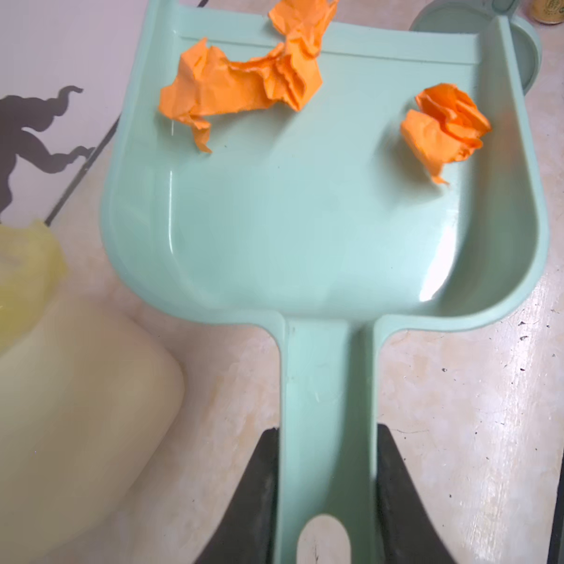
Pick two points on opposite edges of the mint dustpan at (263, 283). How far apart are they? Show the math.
Real size ≈ 11.7 cm
Opposite edges: (120, 276), (528, 297)
Size in pixels = √((528 - 120)² + (297 - 276)²) = 409 px
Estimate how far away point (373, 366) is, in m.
0.080
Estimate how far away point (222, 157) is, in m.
0.130
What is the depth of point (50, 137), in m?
0.491
